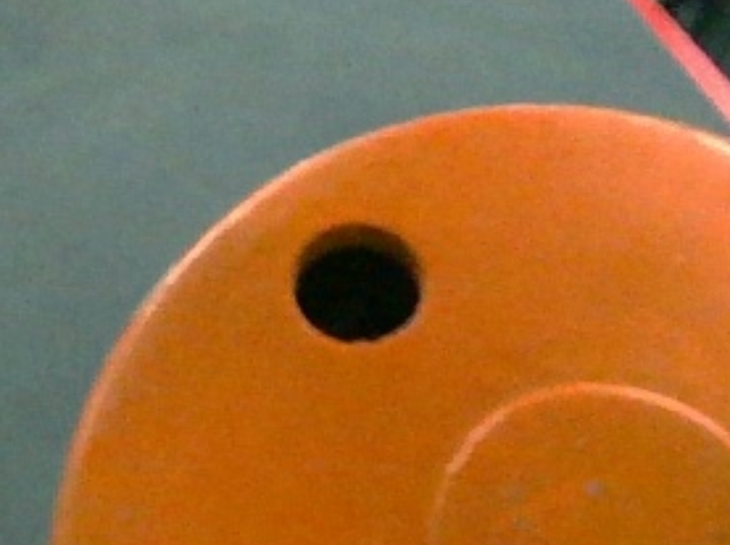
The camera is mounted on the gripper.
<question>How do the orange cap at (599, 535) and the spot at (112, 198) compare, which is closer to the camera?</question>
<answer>orange cap at (599, 535)</answer>
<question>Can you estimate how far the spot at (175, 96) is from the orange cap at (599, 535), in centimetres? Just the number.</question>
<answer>79.4</answer>
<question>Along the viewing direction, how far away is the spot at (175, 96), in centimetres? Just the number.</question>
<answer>82.9</answer>
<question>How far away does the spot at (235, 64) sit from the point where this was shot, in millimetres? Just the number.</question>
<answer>900</answer>
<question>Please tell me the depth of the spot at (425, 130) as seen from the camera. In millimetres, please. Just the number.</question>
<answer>82</answer>
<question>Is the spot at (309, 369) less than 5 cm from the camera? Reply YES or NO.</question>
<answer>NO</answer>
